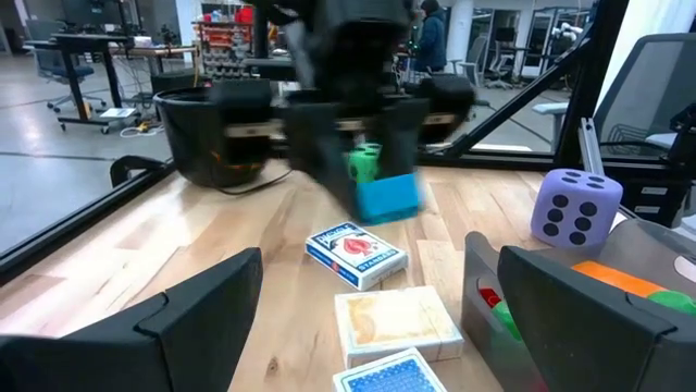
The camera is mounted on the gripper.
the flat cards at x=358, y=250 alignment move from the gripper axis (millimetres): 3 to the left, 127 down
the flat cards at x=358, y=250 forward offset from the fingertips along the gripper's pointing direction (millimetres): 242
